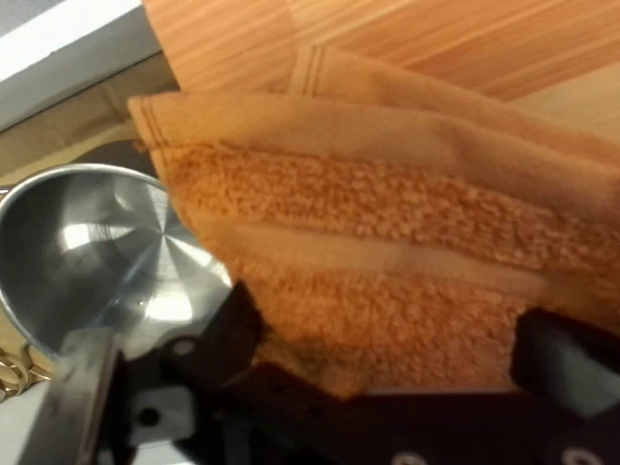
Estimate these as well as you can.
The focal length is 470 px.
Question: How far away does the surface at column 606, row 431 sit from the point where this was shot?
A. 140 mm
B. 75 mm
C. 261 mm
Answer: B.

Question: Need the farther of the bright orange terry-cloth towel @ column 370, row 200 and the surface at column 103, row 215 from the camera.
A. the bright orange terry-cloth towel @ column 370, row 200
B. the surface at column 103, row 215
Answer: B.

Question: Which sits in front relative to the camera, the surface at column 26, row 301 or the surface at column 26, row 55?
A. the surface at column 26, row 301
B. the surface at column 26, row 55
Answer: B.

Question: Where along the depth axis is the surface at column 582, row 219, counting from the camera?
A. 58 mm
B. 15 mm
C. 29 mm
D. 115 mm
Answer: D.

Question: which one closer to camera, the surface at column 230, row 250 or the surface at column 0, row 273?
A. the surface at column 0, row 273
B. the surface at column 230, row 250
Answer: B.

